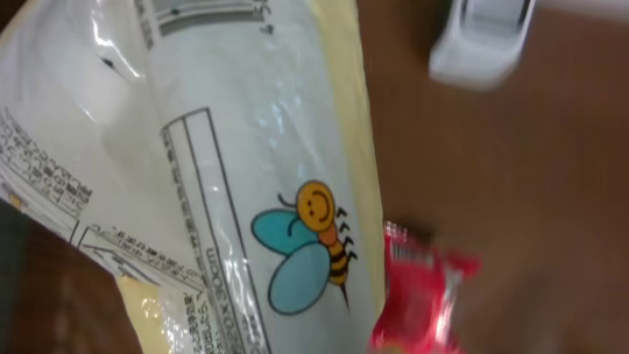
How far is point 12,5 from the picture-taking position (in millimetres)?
426

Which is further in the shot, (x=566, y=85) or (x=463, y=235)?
(x=566, y=85)

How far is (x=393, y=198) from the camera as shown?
1.483ft

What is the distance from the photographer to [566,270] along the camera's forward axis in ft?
1.528

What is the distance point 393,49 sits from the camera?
1.599 feet

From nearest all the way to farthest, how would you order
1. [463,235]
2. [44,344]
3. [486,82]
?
[44,344] → [463,235] → [486,82]

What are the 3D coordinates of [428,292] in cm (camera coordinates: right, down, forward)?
(11.7, 11.9, 39.2)

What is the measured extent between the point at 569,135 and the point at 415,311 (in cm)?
31.6

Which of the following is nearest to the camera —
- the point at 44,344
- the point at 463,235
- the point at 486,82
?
the point at 44,344

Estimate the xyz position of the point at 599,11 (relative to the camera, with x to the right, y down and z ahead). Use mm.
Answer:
(397, -232, 543)

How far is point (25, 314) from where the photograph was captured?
37.1cm

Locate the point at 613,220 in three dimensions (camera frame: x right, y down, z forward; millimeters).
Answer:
(376, 55, 488)

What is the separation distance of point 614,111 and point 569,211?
0.523 ft

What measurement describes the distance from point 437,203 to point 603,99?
11.12 inches

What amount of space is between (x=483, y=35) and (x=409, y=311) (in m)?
0.314

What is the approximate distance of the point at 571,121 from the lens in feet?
1.660

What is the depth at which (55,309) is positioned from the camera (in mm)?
377

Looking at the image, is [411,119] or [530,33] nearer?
[411,119]

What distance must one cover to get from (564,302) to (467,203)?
16.3 centimetres

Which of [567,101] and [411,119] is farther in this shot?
[567,101]

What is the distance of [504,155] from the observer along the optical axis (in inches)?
19.03

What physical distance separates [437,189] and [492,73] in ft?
0.503

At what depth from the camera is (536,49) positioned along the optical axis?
20.40 inches
